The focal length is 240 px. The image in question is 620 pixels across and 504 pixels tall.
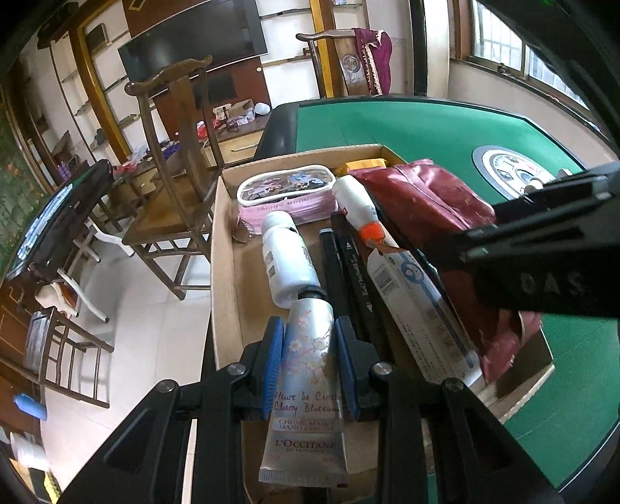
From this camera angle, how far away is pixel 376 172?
0.489 feet

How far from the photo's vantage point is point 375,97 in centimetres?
52.3

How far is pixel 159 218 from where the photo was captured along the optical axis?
2.647 ft

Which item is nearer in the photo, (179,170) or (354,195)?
(354,195)

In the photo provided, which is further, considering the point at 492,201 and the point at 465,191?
the point at 492,201

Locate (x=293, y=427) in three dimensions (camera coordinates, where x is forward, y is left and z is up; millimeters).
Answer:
(74, 6, -62)

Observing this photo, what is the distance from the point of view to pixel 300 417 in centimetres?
7.7

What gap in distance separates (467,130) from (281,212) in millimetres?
471

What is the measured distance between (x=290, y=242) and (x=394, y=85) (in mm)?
2411

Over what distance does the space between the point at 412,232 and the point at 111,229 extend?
2.629 metres

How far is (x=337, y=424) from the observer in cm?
7.4

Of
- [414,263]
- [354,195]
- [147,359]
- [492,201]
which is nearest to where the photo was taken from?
[414,263]

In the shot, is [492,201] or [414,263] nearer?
[414,263]

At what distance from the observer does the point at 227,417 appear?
0.053 m

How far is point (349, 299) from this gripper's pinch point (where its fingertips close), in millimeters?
42

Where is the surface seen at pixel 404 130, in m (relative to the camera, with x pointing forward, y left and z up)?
(0.377, -0.179, 0.248)

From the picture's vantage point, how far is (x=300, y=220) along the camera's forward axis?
0.221m

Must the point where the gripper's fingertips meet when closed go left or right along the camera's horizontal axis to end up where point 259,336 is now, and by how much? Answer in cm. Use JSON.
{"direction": "left", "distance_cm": 3.6}

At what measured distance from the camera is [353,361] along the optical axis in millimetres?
81

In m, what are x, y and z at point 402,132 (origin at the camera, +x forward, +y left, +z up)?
(0.371, -0.171, 0.237)

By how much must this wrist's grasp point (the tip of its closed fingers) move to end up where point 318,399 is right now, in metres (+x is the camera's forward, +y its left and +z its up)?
(-0.048, -0.004, -0.020)

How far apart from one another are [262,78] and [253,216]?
6.930 ft

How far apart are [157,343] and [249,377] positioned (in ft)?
4.197

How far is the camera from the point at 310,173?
240mm

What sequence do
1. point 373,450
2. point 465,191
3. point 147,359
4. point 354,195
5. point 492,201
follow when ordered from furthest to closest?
point 147,359 > point 492,201 > point 354,195 > point 465,191 > point 373,450

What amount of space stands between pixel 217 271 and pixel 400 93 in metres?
2.457

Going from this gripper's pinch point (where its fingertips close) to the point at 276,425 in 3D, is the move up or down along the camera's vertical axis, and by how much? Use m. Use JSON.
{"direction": "down", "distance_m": 0.029}
